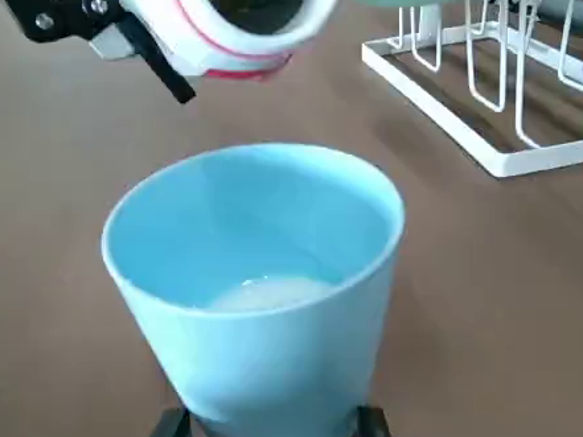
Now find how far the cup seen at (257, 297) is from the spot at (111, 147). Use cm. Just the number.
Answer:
24.1
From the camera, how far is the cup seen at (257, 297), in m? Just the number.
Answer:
0.169
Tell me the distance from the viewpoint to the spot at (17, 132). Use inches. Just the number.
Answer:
15.9
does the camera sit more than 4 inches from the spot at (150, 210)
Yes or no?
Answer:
yes
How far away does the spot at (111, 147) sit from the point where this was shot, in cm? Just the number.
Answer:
36.6
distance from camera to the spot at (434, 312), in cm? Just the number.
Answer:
20.8
